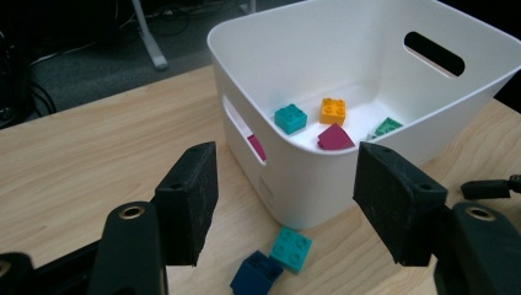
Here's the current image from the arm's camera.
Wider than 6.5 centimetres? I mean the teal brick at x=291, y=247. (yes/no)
No

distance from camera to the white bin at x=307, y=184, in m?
Maybe 0.191 metres.

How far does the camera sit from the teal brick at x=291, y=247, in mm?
I'd estimate 252 millimetres.

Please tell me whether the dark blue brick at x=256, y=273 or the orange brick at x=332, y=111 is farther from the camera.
My answer is the orange brick.

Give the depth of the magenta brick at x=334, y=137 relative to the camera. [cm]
It's about 32.4 centimetres away.

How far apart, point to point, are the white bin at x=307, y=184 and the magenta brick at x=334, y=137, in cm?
approx 15.0 centimetres

